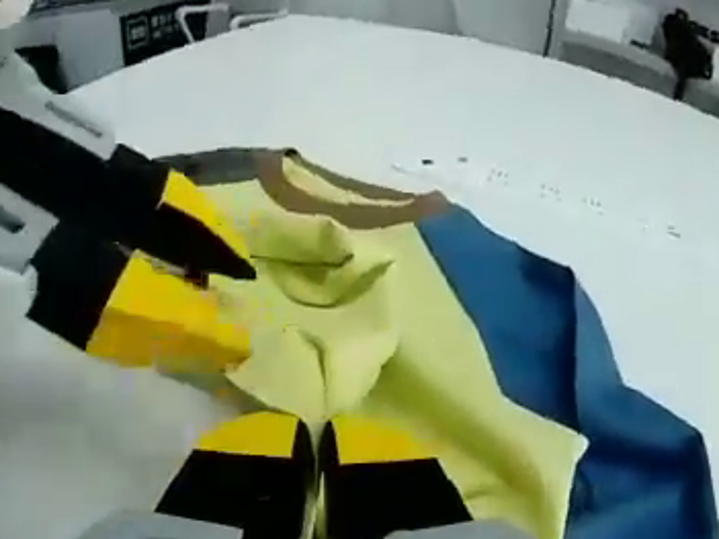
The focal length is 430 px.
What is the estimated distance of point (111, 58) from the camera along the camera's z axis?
1.57 metres

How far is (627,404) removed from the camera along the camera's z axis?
167mm

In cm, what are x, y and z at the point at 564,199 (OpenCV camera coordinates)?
(16.6, -5.1, 31.7)

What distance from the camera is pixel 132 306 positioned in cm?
10.0

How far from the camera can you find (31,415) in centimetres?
14.5

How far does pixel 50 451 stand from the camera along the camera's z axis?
5.34 inches

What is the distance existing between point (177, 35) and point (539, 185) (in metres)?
2.06

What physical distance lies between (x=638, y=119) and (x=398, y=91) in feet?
1.22

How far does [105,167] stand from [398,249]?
16.6 centimetres

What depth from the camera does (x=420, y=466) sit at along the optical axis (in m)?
0.09

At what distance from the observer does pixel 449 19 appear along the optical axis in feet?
5.54

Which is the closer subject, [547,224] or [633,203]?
[547,224]

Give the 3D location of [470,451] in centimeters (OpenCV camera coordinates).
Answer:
(4.1, 6.6, 14.3)

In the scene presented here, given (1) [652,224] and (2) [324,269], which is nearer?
(2) [324,269]

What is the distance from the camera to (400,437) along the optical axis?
96 mm

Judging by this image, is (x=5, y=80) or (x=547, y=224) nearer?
(x=5, y=80)

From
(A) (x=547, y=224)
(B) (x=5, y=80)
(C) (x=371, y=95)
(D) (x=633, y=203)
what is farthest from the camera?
(C) (x=371, y=95)

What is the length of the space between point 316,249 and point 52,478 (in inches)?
6.76

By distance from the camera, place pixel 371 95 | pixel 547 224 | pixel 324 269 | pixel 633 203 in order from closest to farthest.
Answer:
pixel 324 269 < pixel 547 224 < pixel 633 203 < pixel 371 95

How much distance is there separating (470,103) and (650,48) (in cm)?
187.5

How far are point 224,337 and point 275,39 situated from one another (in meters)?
0.69

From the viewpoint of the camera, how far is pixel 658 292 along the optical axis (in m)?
0.24

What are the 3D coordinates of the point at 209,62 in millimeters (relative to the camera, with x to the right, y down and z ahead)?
(-211, -295, 542)
